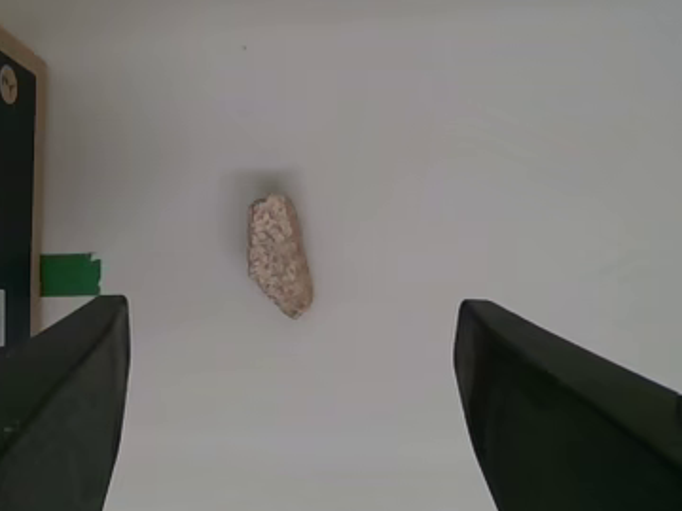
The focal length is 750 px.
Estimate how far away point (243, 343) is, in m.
0.432
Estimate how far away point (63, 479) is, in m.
0.078
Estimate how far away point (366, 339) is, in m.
0.422
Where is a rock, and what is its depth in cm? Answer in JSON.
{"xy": [281, 275], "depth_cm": 40.4}
